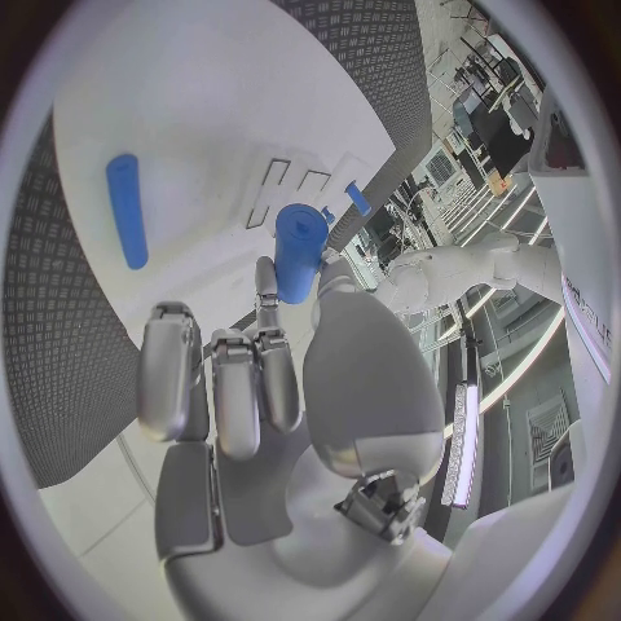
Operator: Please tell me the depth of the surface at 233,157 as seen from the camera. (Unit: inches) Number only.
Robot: 3.4
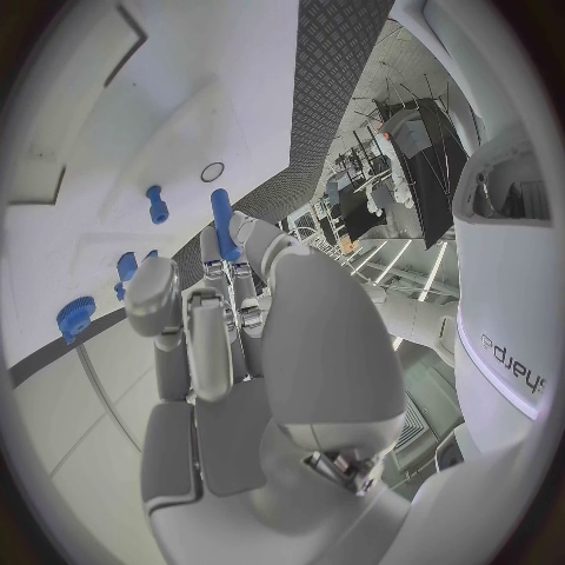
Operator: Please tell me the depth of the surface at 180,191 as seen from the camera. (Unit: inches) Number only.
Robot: 4.5
